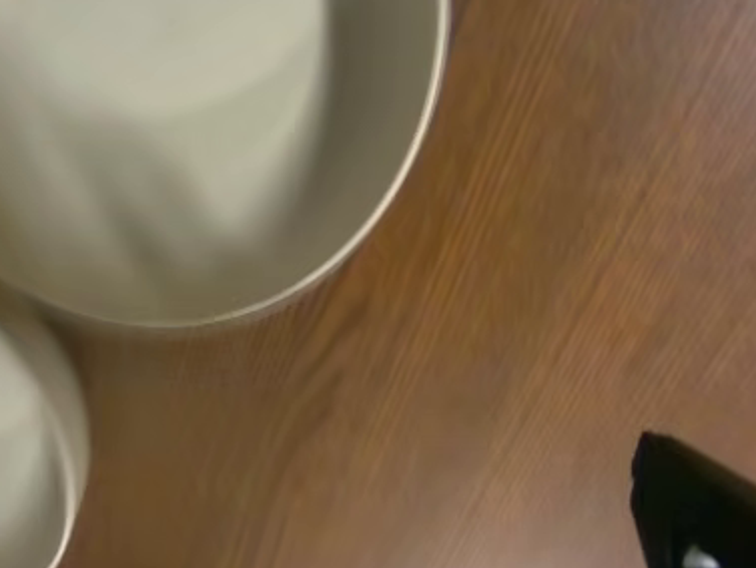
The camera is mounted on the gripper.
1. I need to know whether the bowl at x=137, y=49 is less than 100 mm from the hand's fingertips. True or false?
false
